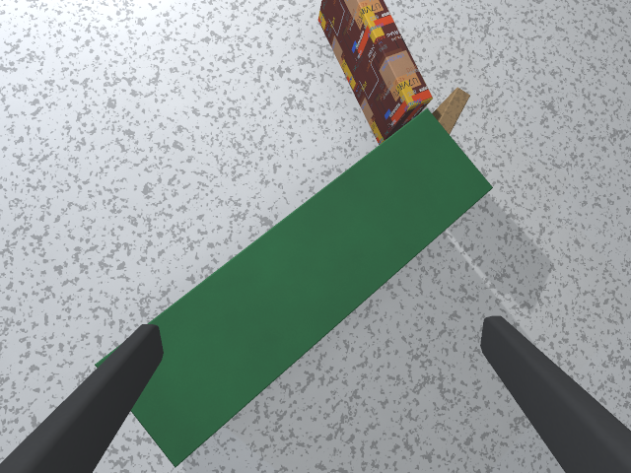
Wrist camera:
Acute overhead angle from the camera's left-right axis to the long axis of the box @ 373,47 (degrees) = 65
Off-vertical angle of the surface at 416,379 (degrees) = 90
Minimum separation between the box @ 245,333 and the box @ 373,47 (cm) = 1.1
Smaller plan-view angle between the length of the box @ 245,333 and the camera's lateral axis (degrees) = 39
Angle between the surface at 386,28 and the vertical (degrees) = 90
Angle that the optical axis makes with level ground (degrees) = 79
